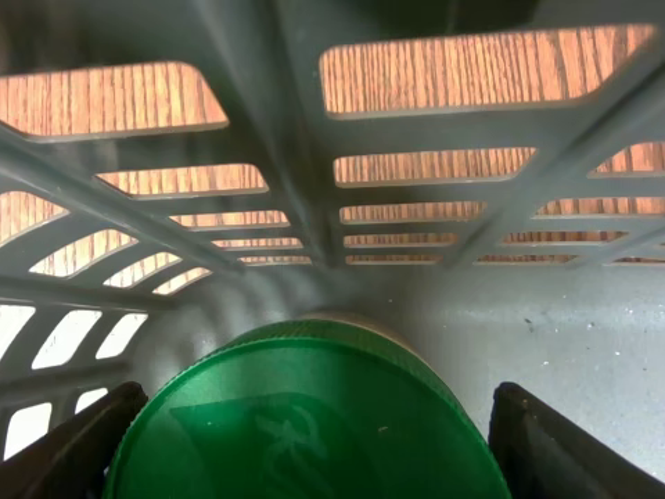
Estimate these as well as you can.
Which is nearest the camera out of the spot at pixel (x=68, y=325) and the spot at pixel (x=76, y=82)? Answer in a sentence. The spot at pixel (x=68, y=325) is closer.
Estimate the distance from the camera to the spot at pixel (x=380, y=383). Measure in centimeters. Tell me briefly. Estimated at 6.9 centimeters.
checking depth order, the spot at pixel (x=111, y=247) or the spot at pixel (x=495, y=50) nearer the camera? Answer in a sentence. The spot at pixel (x=111, y=247) sits closer.
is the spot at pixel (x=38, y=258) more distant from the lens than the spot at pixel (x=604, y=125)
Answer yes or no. Yes
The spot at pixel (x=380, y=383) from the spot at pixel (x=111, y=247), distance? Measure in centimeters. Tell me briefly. 6.5 centimeters or so.
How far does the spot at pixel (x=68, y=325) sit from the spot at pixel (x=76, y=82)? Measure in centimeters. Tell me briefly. 14.2 centimeters
